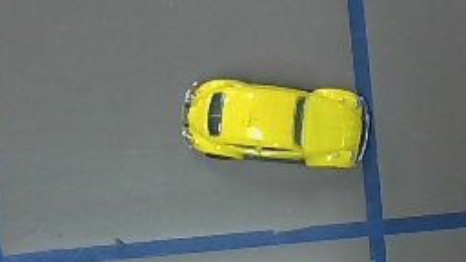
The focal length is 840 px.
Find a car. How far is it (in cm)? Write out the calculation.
Position in the image: (233, 119)
Endpoints: (185, 115), (366, 130)
Size in the image = sqrt((366 - 185)^2 + (130 - 115)^2) = 182 px
Real size: about 11.0 cm
Distance = focal length * real size / size in the image = 840 * 11.0 / 182 = 50.8 cm
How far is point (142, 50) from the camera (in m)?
0.529
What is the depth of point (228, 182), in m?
0.530
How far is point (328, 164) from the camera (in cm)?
50.7
